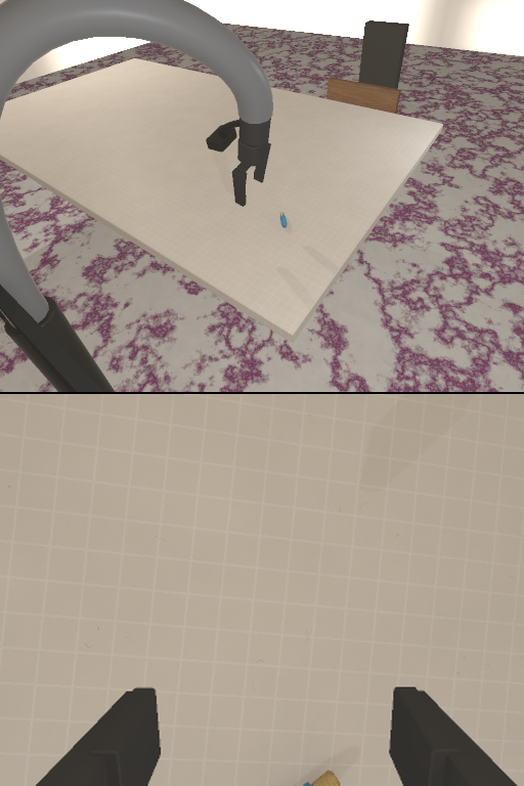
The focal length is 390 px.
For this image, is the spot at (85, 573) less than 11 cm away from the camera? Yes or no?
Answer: no
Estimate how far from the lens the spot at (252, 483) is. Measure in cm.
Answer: 21.3 cm
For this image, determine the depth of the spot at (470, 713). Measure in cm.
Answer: 23.0 cm
